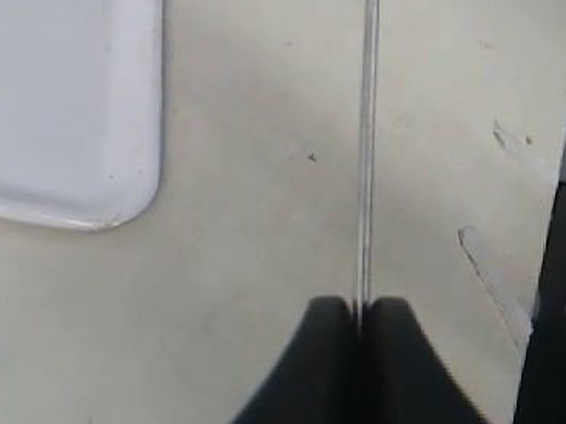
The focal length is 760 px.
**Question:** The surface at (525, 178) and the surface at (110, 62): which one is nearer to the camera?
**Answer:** surface at (110, 62)

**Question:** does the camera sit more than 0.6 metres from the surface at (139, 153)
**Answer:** no

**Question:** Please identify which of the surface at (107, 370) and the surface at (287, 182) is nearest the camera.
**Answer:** surface at (107, 370)

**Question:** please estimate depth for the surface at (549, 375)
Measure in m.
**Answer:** 0.385

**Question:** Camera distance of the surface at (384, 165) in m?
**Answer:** 0.400

